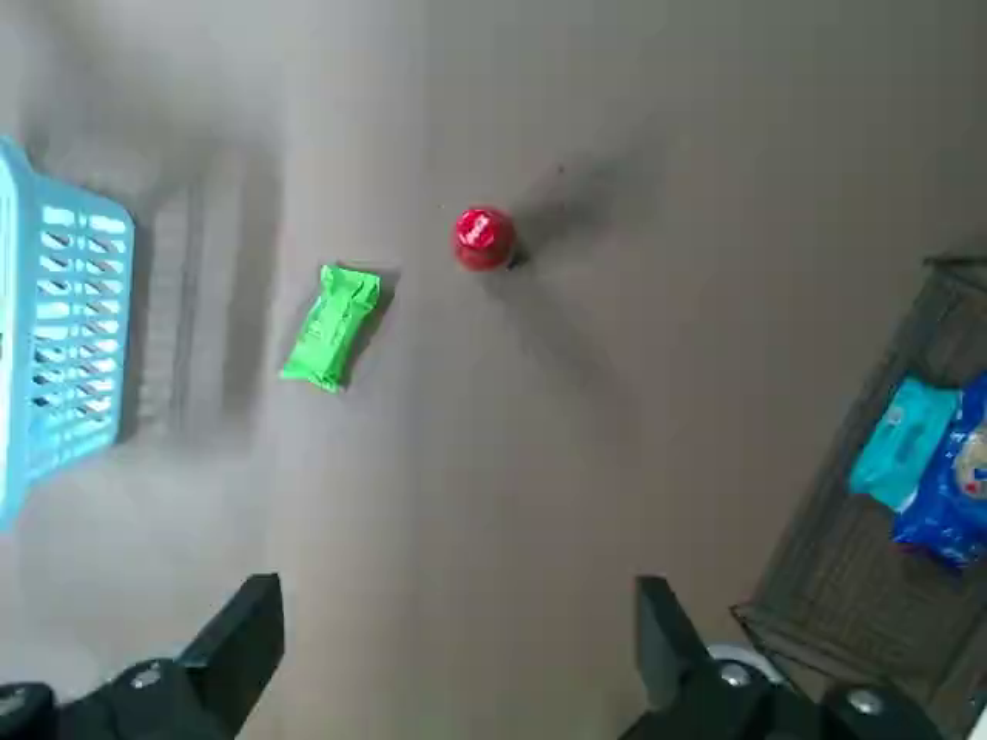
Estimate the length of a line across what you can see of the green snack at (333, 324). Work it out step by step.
Actual size ≈ 11.5 cm
Edge pixels: (311, 381), (355, 269)
Apparent size = sqrt((355 - 311)^2 + (381 - 269)^2) = 120 px
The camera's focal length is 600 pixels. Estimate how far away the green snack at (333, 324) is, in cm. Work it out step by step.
Distance from the camera = focal length * actual size / apparent size = 600 * 11.5 / 120 = 57.5 cm
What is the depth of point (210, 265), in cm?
59.3
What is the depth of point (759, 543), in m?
0.601
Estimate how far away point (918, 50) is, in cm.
53.6
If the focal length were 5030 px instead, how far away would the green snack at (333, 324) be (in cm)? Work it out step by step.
Distance from the camera = focal length * actual size / apparent size = 5030 * 11.5 / 120 = 482.0 cm
